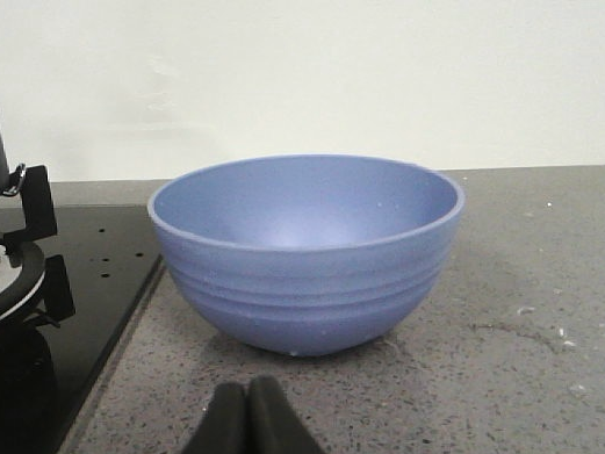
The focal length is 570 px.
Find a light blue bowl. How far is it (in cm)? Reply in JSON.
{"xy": [304, 254], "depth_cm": 21.1}
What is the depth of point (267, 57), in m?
0.549
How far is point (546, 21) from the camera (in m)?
0.528
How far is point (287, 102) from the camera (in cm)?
56.6
